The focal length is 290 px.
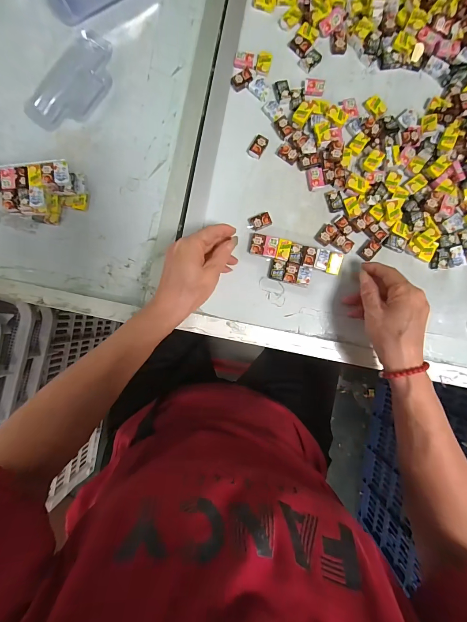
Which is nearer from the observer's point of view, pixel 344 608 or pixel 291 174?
pixel 344 608

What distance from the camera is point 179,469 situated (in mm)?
246

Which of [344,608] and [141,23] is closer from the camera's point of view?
[344,608]

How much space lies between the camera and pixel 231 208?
37.8cm

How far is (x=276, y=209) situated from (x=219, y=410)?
26.8 cm

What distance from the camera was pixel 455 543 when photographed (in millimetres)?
261

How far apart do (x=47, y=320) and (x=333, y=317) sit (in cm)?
55.1

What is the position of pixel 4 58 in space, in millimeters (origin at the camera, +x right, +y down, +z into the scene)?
(-310, -343, 389)

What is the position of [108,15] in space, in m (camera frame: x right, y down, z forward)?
(-0.169, -0.398, 0.387)

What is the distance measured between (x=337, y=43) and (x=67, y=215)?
419 millimetres

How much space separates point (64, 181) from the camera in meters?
0.350

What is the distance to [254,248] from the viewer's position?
0.367m

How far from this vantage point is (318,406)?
525mm

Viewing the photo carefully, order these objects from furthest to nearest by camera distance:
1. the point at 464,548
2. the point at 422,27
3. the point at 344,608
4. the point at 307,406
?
the point at 307,406
the point at 422,27
the point at 464,548
the point at 344,608

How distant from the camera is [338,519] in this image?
0.225m

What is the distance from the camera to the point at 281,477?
25.2cm

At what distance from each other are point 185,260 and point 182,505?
0.211 m

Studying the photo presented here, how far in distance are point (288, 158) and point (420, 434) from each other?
0.349 metres

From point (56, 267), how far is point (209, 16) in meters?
0.395

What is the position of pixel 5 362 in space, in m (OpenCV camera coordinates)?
(-0.413, 0.094, 0.521)

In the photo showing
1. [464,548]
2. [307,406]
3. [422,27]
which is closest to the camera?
[464,548]

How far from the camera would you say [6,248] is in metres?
0.385
